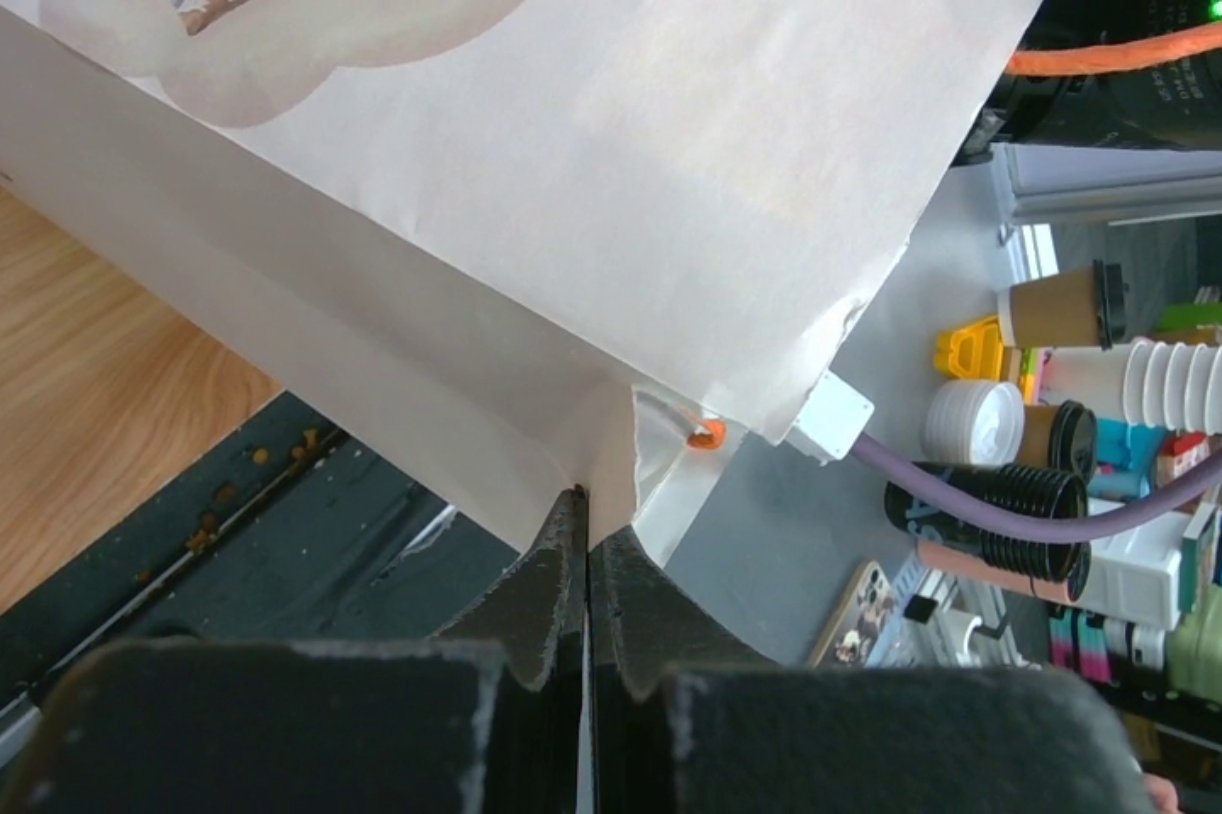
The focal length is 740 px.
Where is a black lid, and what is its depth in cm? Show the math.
Location: (1109, 295)
Opposite edges: (1109, 264), (1113, 340)
Apparent size = sqrt((1113 - 1109)**2 + (340 - 264)**2) = 76 px
Real size ~ 7.2 cm
Distance = focal length * real size / apparent size = 740 * 7.2 / 76 = 70.1 cm
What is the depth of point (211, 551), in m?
0.31
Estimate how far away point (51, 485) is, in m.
0.27
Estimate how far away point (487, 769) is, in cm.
3.2
